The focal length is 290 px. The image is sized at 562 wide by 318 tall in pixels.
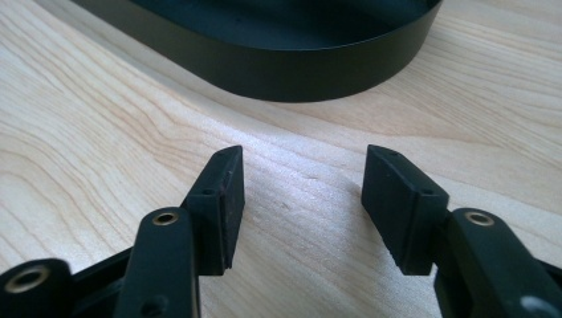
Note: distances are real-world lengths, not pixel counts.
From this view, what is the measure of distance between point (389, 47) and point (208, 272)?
0.106m

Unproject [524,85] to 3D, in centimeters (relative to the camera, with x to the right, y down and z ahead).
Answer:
(11.5, -3.5, 13.5)

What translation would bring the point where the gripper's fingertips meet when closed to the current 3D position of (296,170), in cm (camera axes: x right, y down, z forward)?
(-0.2, -0.2, 0.4)

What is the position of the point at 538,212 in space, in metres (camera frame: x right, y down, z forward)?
(0.094, 0.020, 0.104)

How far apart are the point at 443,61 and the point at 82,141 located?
0.578 feet

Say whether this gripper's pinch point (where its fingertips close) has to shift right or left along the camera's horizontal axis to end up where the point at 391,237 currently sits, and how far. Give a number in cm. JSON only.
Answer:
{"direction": "right", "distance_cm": 2.1}

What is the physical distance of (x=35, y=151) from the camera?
12.6 cm

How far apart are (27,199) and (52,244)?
1.00 inches

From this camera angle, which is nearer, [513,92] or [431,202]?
[431,202]

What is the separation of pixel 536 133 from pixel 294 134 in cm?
10.2

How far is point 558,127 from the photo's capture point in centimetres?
12.2

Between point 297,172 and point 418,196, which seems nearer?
point 418,196

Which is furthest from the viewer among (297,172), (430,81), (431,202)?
(430,81)

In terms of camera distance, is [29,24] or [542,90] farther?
[29,24]

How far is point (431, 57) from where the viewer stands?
0.477ft

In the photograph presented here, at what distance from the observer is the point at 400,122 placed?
0.414ft

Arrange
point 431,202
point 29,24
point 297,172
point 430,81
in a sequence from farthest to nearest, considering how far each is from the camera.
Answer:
1. point 29,24
2. point 430,81
3. point 297,172
4. point 431,202

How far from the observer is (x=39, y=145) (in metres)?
0.128

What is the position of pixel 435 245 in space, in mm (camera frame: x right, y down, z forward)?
(37, 21, 68)

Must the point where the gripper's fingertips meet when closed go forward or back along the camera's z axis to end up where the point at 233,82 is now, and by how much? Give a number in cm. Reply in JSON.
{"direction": "forward", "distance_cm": 1.8}

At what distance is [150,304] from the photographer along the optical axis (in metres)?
0.045

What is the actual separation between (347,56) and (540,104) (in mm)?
94

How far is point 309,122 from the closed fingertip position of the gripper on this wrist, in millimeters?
28

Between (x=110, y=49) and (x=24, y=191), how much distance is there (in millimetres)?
85

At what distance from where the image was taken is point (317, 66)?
11.3 cm

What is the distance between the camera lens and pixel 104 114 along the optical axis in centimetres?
13.5

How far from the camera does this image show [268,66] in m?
0.115
